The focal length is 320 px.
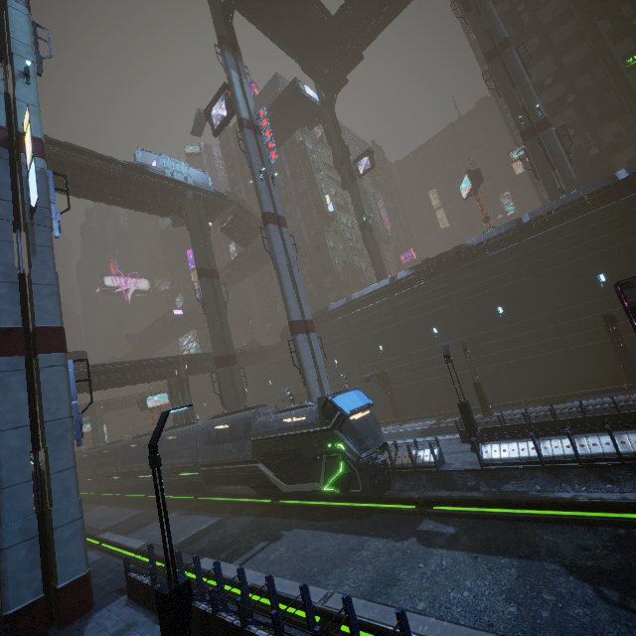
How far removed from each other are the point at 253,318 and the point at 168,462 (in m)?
43.5

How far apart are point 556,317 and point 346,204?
1809 inches

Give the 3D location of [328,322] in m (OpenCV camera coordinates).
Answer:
(1.25, 0.54, 38.19)

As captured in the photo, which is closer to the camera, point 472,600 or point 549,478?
point 472,600

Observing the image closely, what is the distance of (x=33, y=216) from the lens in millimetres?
13344

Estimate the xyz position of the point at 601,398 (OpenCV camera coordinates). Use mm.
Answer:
(17439, 4978, 19547)

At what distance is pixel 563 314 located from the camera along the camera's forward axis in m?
23.5

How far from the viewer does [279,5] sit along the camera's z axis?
31.0 meters

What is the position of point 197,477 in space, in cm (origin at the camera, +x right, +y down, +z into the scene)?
(-879, 1161, 2316)

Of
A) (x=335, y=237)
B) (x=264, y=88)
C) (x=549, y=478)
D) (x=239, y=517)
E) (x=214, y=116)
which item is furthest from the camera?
(x=264, y=88)

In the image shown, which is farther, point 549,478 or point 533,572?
point 549,478

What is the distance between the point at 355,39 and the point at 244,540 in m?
46.9

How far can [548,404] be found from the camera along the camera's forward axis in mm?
21562

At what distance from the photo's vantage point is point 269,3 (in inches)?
1206

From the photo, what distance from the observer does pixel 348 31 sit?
35.0 meters

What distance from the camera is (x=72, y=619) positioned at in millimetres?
10414

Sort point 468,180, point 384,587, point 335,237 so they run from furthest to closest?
point 335,237, point 468,180, point 384,587

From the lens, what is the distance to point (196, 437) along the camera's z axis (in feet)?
77.5

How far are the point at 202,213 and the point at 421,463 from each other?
1224 inches

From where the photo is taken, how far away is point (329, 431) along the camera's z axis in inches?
603

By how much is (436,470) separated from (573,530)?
5690 mm

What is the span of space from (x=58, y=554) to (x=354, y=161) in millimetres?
42609
